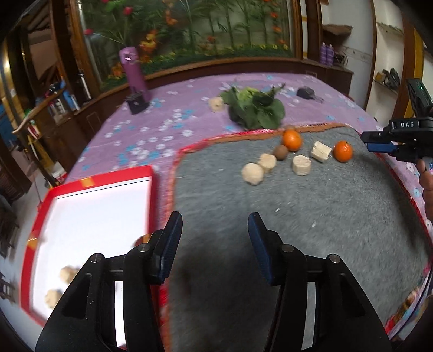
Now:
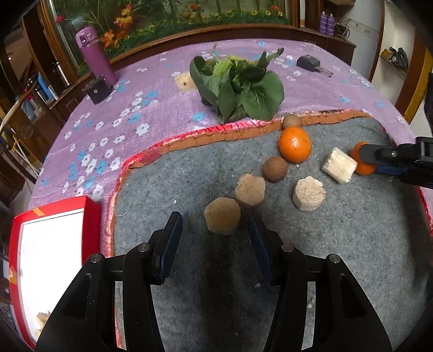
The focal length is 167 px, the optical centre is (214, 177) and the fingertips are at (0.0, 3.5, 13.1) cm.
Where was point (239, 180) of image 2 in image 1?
[260, 156]
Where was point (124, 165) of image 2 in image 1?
[180, 152]
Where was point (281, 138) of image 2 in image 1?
[283, 136]
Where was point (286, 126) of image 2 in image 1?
[286, 131]
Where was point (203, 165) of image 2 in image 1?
[237, 151]
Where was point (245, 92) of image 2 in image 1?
[260, 112]
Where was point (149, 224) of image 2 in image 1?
[203, 182]
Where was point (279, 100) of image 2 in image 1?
[282, 117]
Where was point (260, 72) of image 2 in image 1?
[270, 100]
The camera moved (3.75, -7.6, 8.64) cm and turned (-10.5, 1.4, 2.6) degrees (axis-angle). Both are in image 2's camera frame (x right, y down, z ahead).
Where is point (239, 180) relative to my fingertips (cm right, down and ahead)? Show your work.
In image 1: (260, 156)
Lens distortion: small
Corrected for the turn = (260, 156) rotated by (10.5, -1.4, -2.6) degrees = (256, 122)
Disparity in y = 122 - 180 = -58 px
Pixels from centre = 122 - 177 = -55 px
Depth = (focal length · move down - pixels from centre · move ahead) / disparity = (167 · (-7.6) - (-55) · 8.64) / (-58) = (-1269.2 - (-475.2)) / (-58) = -794 / (-58) = 13.7 cm
Right of the camera = (x - centre x) · depth / focal length = (239 - 214) · 13.7 / 167 = 2.1 cm
Down from the camera = (y - centre y) · depth / focal length = (180 - 177) · 13.7 / 167 = 0.2 cm
From the fingertips = (right, down, depth) - fingertips = (2.1, 0.2, 13.7) - (0.0, 3.5, 13.1) = (2.1, -3.3, 0.6) cm
If I closed now, would that point be between the fingertips? no
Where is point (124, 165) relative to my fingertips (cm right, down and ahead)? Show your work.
In image 1: (180, 152)
Lens distortion: too large to triangulate
Estimated depth ≈ 17.8 cm
Right of the camera ≈ -10.7 cm
Down from the camera ≈ -1.3 cm
From the fingertips = (right, down, depth) - fingertips = (-10.7, -1.3, 17.8) - (0.0, 3.5, 13.1) = (-10.7, -4.8, 4.7) cm
If I closed now, would that point be between the fingertips? no
